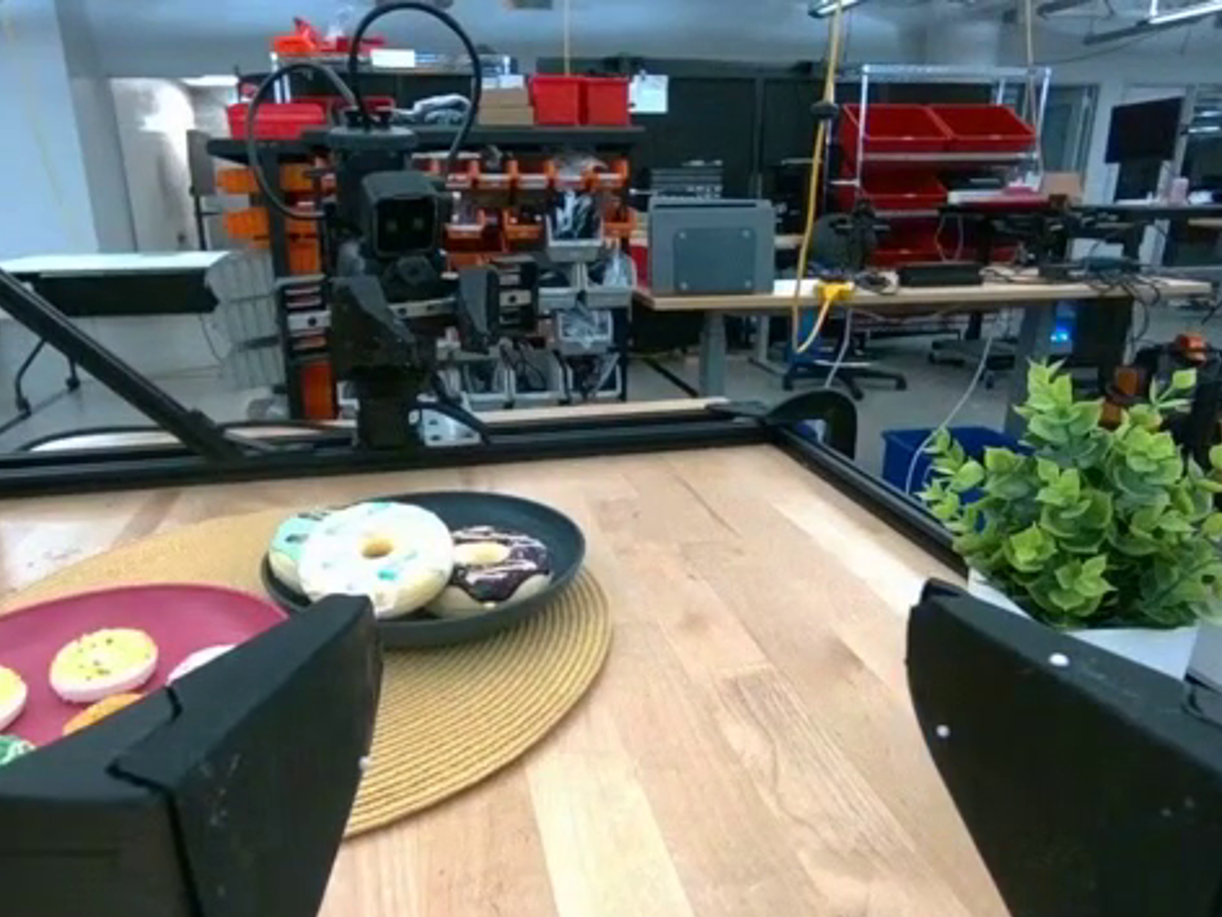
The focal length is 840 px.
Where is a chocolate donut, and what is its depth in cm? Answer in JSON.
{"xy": [503, 568], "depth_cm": 47.6}
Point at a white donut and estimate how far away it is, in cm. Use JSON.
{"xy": [379, 553], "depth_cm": 46.8}
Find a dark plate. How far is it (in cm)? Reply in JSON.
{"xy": [423, 625], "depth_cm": 43.5}
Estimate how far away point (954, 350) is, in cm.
433.5
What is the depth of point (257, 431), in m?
0.849
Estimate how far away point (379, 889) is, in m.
0.300
